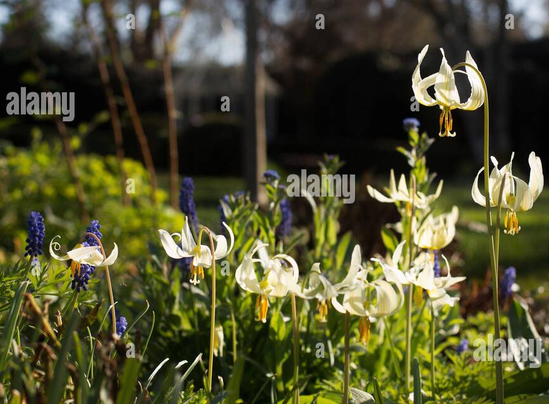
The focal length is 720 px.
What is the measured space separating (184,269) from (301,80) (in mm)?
22139

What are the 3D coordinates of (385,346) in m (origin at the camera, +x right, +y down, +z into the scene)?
(0.41, 0.53, 2.64)

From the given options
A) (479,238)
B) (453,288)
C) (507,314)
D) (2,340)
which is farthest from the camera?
(479,238)

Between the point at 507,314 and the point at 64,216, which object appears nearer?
the point at 507,314

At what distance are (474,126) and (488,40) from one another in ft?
20.6

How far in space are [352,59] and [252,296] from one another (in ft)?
60.4

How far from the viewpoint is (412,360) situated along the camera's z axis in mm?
2705

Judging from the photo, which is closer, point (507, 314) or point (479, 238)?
point (507, 314)

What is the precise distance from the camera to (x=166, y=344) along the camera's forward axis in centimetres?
265

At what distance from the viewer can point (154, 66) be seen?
5.70m

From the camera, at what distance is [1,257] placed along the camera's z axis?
15.0 ft

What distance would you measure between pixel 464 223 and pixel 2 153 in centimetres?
468

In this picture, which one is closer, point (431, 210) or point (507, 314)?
point (431, 210)

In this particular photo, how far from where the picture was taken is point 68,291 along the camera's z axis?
7.07ft

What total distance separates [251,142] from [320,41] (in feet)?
68.8

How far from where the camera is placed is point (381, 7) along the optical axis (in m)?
26.4

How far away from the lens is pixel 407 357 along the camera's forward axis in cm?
226

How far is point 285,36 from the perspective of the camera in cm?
2684

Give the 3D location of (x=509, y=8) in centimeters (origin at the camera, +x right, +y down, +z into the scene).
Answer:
(517, -426, 1573)

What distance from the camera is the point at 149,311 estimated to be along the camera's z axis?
2658mm

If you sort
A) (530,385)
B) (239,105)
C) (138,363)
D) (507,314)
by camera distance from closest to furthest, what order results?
(138,363)
(530,385)
(507,314)
(239,105)

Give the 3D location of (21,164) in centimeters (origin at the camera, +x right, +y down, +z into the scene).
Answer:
(-194, -28, 571)

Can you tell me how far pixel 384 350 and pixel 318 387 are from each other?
31 cm
